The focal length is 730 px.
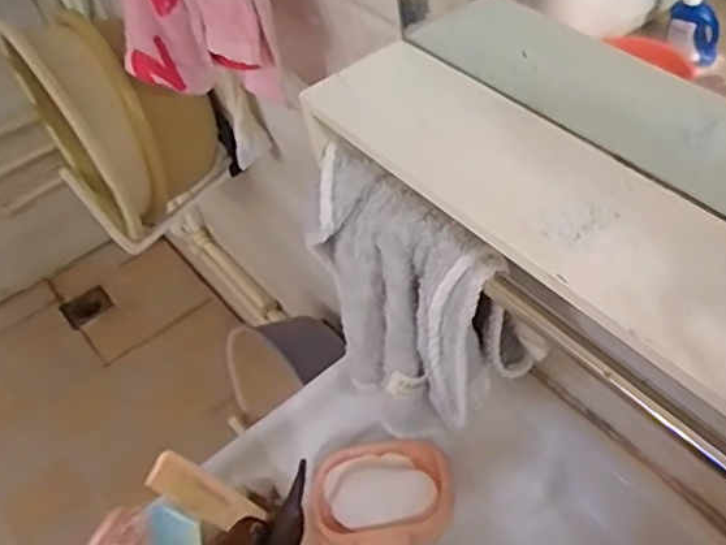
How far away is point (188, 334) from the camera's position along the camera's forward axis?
78.45 inches

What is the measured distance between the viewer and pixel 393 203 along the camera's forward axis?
0.505 m

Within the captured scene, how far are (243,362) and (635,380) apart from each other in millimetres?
835

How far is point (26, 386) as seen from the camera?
1.943 meters

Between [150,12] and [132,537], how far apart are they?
16.22 inches

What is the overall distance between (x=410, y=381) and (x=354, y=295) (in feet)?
0.258

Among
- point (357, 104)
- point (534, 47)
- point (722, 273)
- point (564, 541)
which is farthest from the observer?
point (564, 541)

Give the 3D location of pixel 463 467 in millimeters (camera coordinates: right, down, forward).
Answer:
(98, 179, 696)

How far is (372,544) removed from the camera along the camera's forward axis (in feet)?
2.227

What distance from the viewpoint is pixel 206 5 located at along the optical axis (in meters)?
0.596

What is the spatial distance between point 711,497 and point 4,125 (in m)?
1.685

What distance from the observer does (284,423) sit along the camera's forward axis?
0.742 metres

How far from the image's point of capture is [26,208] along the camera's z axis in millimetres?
1971

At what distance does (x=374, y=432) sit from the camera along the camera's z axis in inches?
29.96

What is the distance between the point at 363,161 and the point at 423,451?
32.6 centimetres

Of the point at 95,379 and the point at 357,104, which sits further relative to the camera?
the point at 95,379

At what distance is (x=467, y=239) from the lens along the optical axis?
47.1 centimetres

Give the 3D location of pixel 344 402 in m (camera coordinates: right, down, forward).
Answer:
(-0.014, 0.127, 0.760)

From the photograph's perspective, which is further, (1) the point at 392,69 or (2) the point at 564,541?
(2) the point at 564,541

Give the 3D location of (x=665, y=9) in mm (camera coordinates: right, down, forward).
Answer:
(1046, -908, 2311)

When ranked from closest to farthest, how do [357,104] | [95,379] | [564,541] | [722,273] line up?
[722,273]
[357,104]
[564,541]
[95,379]

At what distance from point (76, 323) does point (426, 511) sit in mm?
1627

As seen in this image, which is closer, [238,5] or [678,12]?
[238,5]
